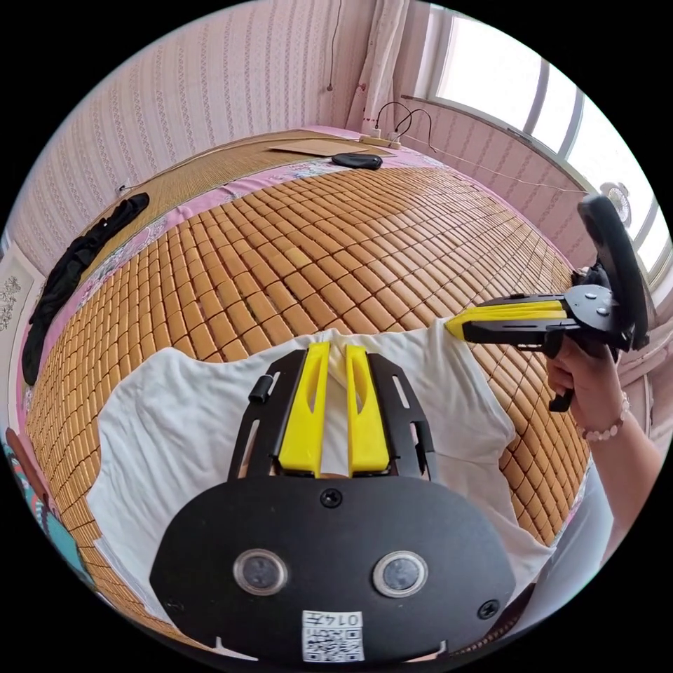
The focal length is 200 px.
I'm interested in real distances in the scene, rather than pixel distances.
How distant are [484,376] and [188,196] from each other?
70.1 cm

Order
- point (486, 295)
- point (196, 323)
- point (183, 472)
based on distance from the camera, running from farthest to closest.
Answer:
point (486, 295)
point (196, 323)
point (183, 472)

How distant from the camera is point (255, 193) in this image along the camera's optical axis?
31.3 cm

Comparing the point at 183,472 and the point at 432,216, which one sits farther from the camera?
the point at 432,216

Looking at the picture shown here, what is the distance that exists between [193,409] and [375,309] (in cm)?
20.3

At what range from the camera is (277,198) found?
30.1 cm

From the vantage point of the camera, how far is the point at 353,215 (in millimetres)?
285

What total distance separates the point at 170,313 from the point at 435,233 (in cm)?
41.1

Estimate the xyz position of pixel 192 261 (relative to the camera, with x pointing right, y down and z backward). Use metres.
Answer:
(-0.210, -0.118, -0.222)

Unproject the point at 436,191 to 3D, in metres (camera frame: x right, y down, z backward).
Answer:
(0.258, -0.406, -0.393)

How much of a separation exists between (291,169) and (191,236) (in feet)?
1.089

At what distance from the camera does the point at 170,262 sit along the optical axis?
8.72 inches

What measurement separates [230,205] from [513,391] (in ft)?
1.762

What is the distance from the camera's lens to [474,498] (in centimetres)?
12.3

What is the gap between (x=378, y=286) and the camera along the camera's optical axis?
8.57 inches

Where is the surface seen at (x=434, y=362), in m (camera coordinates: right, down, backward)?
(0.095, 0.018, -0.182)

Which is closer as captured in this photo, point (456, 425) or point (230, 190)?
point (456, 425)

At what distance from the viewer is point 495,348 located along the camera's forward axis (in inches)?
7.80

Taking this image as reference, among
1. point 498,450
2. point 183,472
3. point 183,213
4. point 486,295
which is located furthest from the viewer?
point 183,213

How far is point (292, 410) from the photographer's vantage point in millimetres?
78

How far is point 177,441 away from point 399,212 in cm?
45.2

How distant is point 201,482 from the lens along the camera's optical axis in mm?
118
